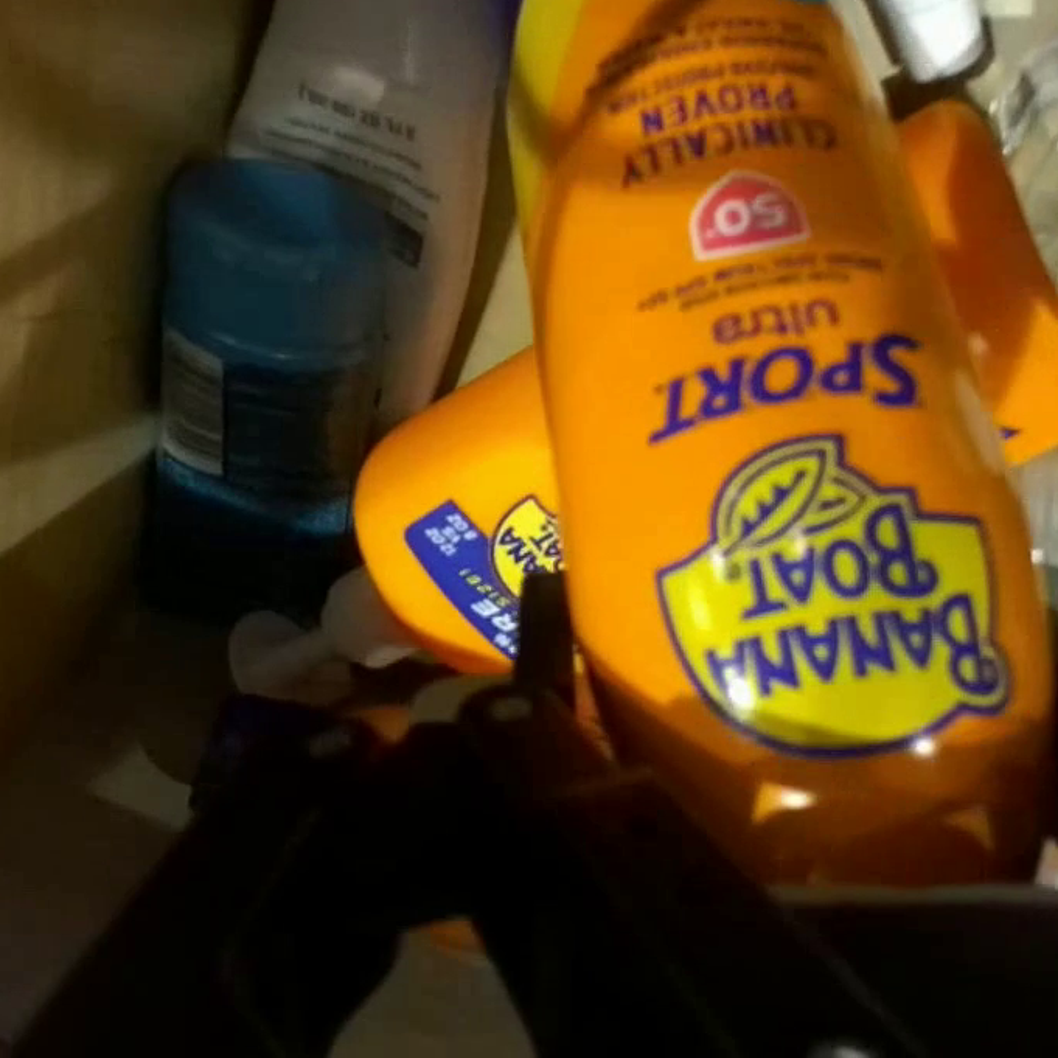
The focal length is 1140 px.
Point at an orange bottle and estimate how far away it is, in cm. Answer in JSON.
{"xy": [805, 407], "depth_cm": 13.5}
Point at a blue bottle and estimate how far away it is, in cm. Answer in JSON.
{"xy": [269, 345], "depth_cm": 23.4}
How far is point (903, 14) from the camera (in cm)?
18.4
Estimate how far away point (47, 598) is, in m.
0.263
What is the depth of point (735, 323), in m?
0.140
